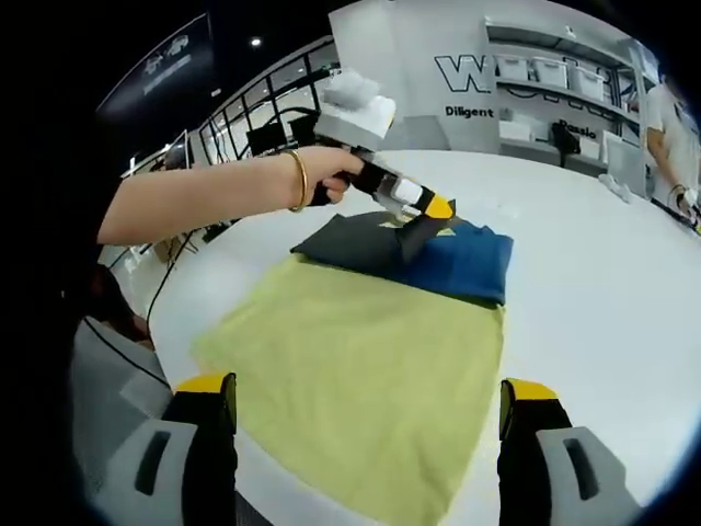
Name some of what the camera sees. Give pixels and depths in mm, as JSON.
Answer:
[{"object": "garment", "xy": [438, 258], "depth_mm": 312}, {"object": "template", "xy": [362, 373], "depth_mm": 209}]

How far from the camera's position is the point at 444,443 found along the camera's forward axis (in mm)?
141

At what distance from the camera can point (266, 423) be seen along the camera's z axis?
0.18 metres

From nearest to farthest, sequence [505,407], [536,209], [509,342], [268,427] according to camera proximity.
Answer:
[505,407], [268,427], [509,342], [536,209]

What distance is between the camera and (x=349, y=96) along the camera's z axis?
161mm

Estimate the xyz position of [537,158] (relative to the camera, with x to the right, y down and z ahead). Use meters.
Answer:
(1.602, -1.074, 1.474)

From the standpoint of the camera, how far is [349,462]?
0.14 metres

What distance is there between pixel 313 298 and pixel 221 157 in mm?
6448

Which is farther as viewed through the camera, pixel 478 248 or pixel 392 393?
pixel 478 248

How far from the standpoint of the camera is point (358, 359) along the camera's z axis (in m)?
0.22

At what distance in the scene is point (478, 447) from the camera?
0.13 metres

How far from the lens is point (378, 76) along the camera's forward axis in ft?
6.03

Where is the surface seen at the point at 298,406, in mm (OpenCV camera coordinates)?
(-62, 126, 190)

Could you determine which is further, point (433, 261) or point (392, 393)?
point (433, 261)

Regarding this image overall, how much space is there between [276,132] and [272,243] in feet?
9.29

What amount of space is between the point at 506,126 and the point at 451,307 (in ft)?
6.39

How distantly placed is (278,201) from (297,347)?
0.522 ft

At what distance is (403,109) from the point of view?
2047mm
